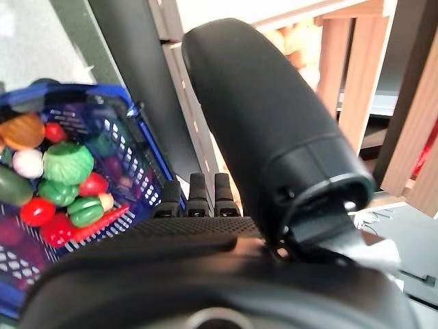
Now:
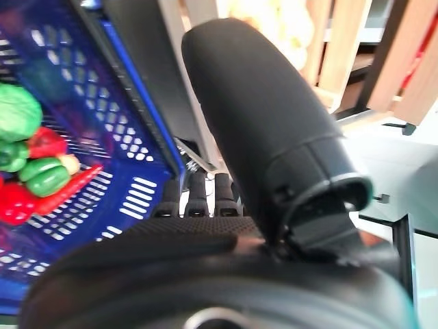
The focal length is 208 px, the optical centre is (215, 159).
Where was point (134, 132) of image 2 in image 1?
[153, 188]
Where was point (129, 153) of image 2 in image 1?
[150, 202]
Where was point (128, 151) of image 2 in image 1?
[149, 200]
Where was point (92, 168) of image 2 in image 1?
[121, 207]
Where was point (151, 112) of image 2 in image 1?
[167, 177]
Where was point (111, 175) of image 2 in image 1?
[134, 216]
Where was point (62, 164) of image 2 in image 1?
[100, 203]
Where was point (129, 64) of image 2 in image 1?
[153, 145]
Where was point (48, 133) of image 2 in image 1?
[95, 178]
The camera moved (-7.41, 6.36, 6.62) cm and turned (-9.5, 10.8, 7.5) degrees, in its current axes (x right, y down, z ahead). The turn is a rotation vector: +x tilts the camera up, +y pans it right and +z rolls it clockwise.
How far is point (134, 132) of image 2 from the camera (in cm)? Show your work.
In image 1: (153, 188)
Lens distortion: small
Corrected for the turn = (153, 188) rotated by (9.5, -10.8, -7.5) degrees = (111, 165)
Shift in y = 165 - 132 = 33 px
Pixels from centre = 165 - 159 = 6 px
Depth = (focal length * move down - pixels from centre * move ahead) / shift = (208 * 6.36 - 6 * 6.62) / 33 = (1322.88 - 39.72) / 33 = 1283.16 / 33 = 38.9 cm
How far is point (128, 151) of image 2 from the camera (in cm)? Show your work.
In image 1: (149, 200)
Lens distortion: small
Corrected for the turn = (149, 200) rotated by (9.5, -10.8, -7.5) degrees = (109, 178)
Shift in y = 178 - 151 = 27 px
Pixels from centre = 178 - 159 = 19 px
Depth = (focal length * move down - pixels from centre * move ahead) / shift = (208 * 6.36 - 19 * 6.62) / 27 = (1322.88 - 125.78) / 27 = 1197.1 / 27 = 44.3 cm
